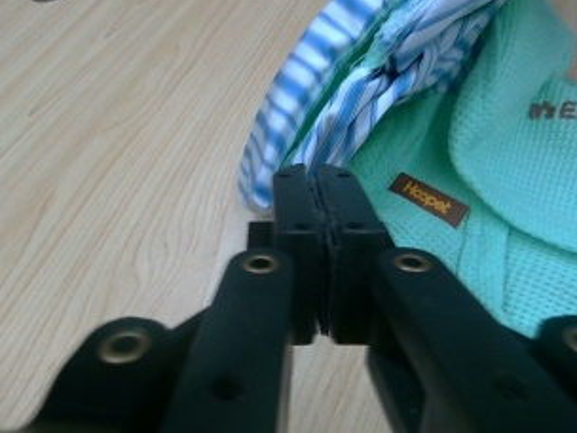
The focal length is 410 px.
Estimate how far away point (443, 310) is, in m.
0.059
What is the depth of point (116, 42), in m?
0.279
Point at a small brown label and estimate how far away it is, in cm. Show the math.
Pixel: (429, 200)
Opposite edges: (396, 179), (462, 217)
Apparent size = √((462 - 396)² + (217 - 179)²) = 76 px
Real size ≈ 3.0 cm
Distance = focal length × real size / apparent size = 410 × 3.0 / 76 = 16.2 cm
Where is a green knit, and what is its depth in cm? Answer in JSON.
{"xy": [562, 185], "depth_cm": 15.5}
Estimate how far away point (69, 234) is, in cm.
20.1
